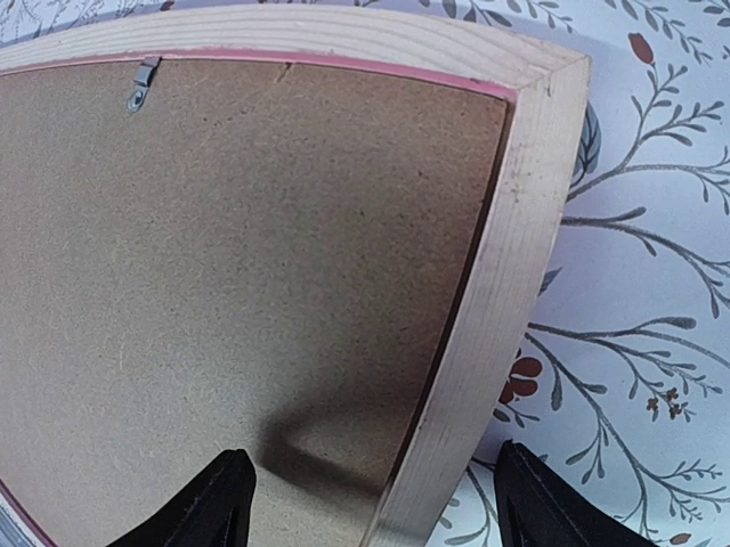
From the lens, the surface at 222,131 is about 97 mm away.
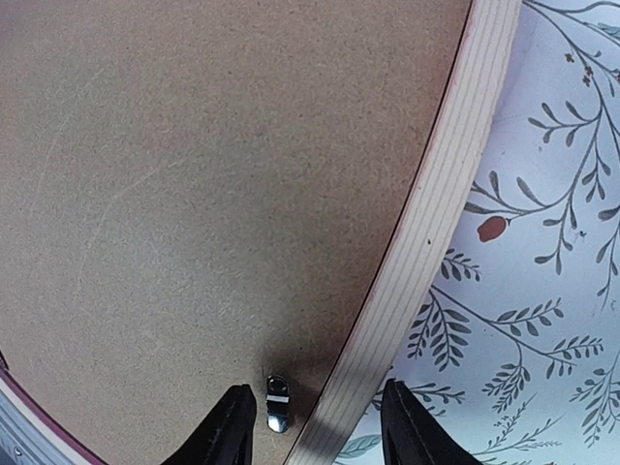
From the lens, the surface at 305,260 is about 102 mm away.
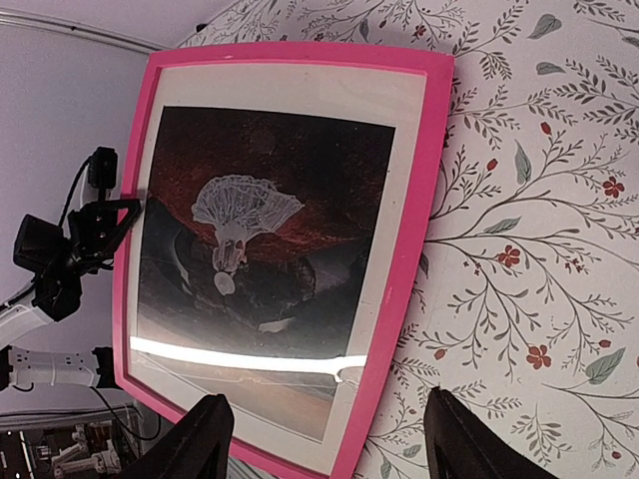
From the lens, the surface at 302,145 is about 277 mm away.
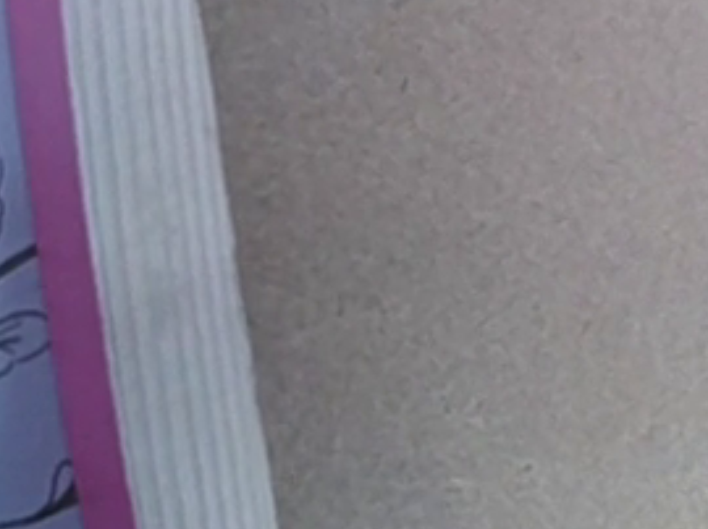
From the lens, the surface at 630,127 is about 139 mm away.
